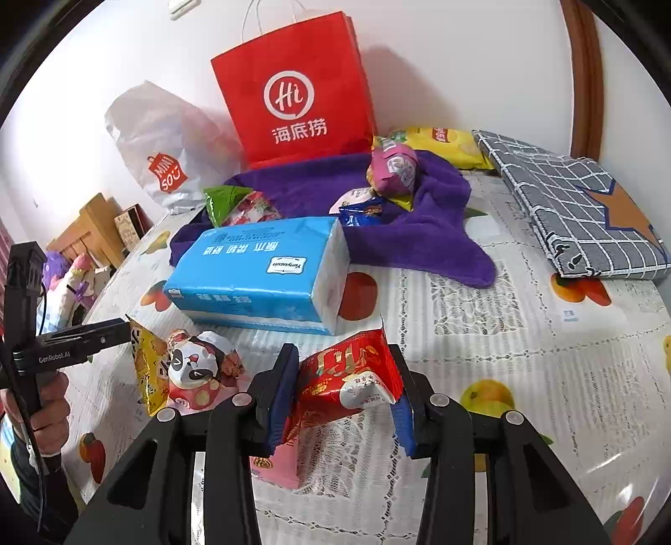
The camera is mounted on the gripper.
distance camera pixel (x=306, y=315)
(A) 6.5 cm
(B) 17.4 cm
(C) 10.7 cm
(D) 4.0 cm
(B)
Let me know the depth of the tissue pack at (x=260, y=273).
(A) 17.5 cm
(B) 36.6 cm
(A)
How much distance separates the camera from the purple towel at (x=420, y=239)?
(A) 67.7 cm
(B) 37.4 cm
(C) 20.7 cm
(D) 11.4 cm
(C)
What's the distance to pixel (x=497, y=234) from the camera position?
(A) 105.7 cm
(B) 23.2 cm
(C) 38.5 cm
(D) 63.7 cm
(B)
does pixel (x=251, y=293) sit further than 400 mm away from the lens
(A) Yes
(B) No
(B)
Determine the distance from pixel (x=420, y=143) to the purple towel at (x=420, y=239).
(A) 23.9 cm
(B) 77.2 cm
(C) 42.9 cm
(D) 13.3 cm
(A)
